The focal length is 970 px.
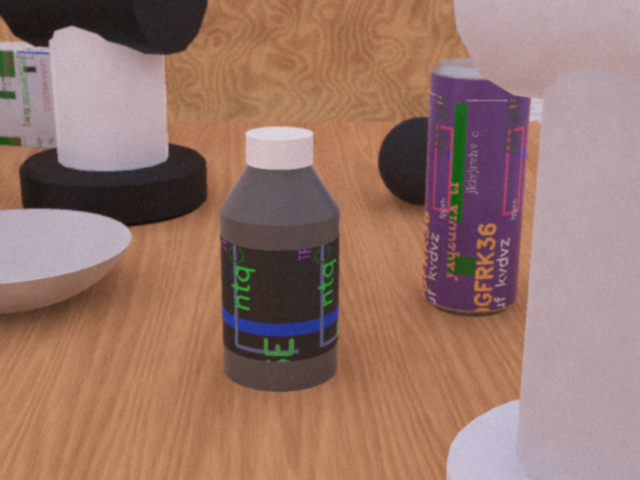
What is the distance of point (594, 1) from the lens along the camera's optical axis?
0.808ft

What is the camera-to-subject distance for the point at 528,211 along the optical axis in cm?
73.0

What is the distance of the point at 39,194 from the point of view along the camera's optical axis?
685 mm

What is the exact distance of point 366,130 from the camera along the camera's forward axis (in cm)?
101.9

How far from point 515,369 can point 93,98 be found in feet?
1.20

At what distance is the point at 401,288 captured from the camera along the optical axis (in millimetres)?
571

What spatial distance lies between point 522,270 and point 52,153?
0.37 meters

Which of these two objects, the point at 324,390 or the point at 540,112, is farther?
the point at 540,112

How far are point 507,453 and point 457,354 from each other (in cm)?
16.0

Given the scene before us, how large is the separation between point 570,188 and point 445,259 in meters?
0.25

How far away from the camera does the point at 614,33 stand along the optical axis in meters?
0.25

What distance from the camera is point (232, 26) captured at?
1120 mm

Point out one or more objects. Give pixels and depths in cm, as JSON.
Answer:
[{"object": "bottle", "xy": [280, 267], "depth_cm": 42.4}]

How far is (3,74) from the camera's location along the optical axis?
3.002 ft

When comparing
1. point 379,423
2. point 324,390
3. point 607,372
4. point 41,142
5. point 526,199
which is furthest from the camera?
point 41,142

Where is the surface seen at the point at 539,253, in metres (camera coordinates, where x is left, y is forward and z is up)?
(-0.066, 0.293, -0.004)

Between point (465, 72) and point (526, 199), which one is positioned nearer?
point (465, 72)

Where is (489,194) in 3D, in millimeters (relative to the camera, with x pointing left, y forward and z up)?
(-88, 505, 24)
